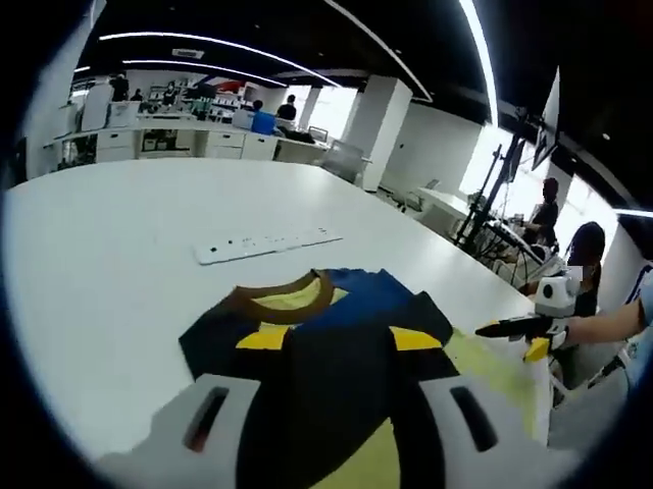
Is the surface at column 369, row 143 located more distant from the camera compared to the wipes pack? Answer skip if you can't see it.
skip

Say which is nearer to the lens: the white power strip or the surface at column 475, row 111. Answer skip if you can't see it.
The white power strip.

